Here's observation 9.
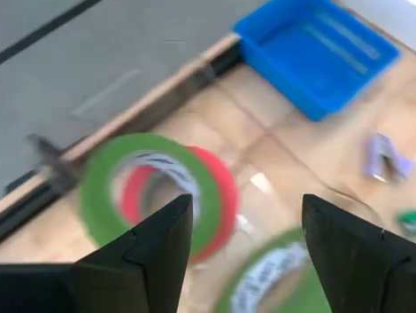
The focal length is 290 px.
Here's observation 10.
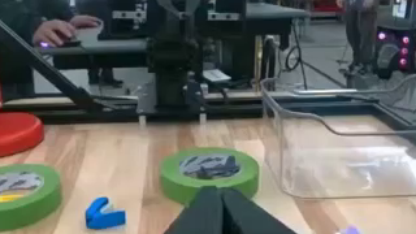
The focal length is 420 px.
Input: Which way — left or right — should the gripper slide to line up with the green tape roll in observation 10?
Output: left
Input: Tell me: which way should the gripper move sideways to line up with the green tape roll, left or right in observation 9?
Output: left
